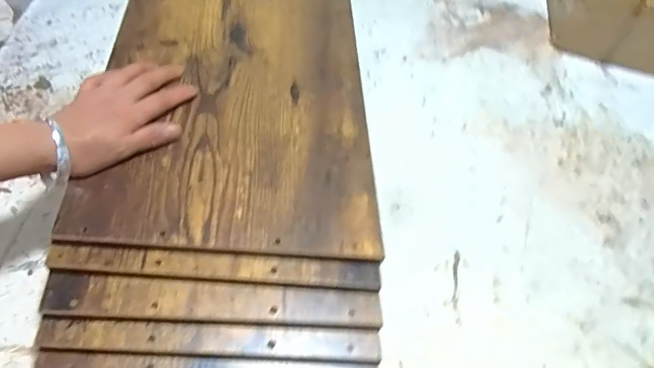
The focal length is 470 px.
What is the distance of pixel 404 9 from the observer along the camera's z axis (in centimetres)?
82.0

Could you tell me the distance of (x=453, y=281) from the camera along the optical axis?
0.539 metres

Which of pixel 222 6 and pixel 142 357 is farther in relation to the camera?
pixel 222 6

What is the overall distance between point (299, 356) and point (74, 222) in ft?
0.702

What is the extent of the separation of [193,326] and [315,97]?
25.6 cm

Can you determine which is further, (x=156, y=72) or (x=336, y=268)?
(x=156, y=72)

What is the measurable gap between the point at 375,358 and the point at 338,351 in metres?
0.030

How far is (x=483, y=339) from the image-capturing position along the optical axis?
1.679 ft

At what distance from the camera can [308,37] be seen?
0.540 metres

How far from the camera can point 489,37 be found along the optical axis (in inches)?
32.13

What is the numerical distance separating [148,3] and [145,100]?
18.2 centimetres

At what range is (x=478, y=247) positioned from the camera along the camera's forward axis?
0.572m

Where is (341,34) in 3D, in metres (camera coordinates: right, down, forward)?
(0.014, -0.176, 0.550)

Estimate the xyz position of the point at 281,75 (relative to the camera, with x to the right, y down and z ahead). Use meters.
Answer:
(-0.051, -0.117, 0.498)

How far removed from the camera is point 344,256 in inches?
15.60

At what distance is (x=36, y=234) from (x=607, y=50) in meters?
0.871

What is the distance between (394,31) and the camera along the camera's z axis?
784 millimetres

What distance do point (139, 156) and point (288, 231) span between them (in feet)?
0.510

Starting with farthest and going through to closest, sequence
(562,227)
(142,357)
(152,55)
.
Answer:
(562,227), (152,55), (142,357)

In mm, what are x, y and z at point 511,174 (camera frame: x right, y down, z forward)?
(234, -14, 649)

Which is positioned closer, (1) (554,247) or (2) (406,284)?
(2) (406,284)

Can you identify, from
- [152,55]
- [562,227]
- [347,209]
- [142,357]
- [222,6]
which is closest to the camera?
[142,357]

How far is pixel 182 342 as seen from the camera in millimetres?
362
